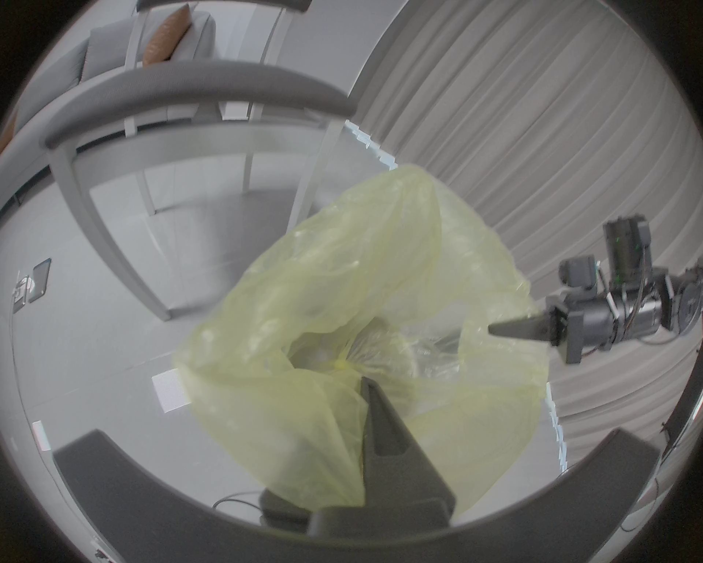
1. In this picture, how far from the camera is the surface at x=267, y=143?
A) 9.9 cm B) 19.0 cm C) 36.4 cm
B)
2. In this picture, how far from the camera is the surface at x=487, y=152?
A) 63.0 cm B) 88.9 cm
B)
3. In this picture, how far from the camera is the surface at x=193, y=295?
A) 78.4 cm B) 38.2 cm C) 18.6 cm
B)
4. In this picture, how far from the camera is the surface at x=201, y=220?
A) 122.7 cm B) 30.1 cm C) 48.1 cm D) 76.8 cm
C)
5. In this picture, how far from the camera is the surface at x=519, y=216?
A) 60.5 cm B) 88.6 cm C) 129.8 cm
B)
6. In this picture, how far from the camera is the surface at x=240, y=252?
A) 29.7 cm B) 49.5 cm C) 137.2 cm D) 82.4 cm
B)
